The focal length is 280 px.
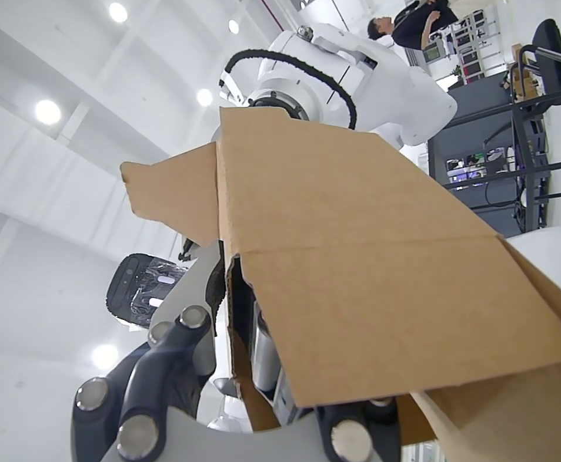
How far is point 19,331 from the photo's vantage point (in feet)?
10.87

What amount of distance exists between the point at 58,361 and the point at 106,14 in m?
5.37

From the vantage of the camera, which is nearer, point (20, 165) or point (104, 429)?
point (104, 429)

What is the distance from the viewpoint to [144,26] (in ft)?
15.00

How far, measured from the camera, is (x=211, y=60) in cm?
548.6

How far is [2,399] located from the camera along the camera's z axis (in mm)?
3016

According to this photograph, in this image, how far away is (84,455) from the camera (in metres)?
0.06

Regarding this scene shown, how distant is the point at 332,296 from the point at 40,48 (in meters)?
5.28

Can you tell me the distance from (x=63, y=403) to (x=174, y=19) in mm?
6635

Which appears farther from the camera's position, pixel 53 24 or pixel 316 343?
pixel 53 24

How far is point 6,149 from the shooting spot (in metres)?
3.12

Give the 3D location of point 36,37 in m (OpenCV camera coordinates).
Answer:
(-3.274, -2.638, 3.433)

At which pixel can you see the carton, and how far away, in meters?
(358, 240), 0.089 meters

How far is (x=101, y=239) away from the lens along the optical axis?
145.94 inches

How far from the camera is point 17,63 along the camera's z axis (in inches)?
135.00

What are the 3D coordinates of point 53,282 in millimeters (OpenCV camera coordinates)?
(-3260, 734, 3654)

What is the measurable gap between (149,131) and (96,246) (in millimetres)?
1915

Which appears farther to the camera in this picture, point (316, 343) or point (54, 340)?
point (54, 340)
